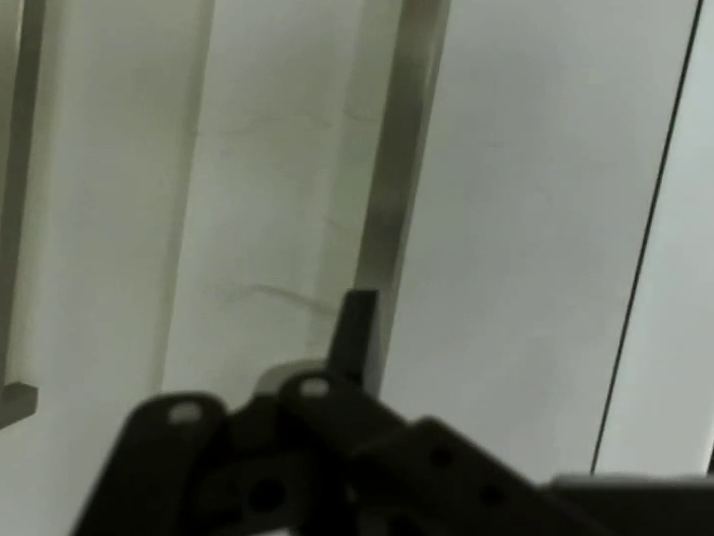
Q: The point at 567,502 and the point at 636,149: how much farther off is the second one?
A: It's 152 millimeters farther away.
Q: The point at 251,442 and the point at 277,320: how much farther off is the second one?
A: It's 150 millimeters farther away.
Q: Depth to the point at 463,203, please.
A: About 260 millimeters from the camera.
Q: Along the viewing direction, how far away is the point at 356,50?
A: Looks like 237 millimeters.
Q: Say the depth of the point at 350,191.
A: I'd say 247 millimeters.
